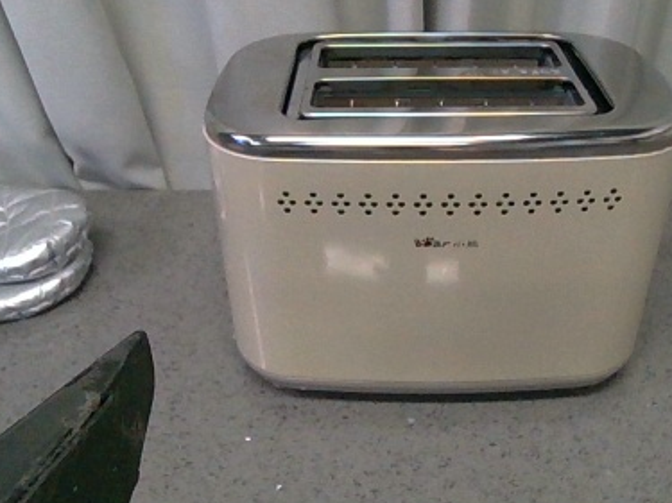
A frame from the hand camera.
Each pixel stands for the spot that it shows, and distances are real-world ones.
<question>How far off is the spot at pixel (x=524, y=426) from the spot at pixel (x=574, y=287)? Round it. Answer in a sentence.</question>
<answer>As the crow flies, the spot at pixel (x=574, y=287) to the spot at pixel (x=524, y=426) is 4 inches.</answer>
<question>Is it the spot at pixel (x=235, y=434) or the spot at pixel (x=278, y=170) that's closer to the camera? Answer in a sentence.</question>
<answer>Between the spot at pixel (x=278, y=170) and the spot at pixel (x=235, y=434), the nearer to the camera turns out to be the spot at pixel (x=278, y=170).</answer>
<question>What distance separates the spot at pixel (x=420, y=303) from the camera? Round it. Answer in a sentence.</question>
<answer>The scene depth at the spot at pixel (x=420, y=303) is 15 inches.</answer>
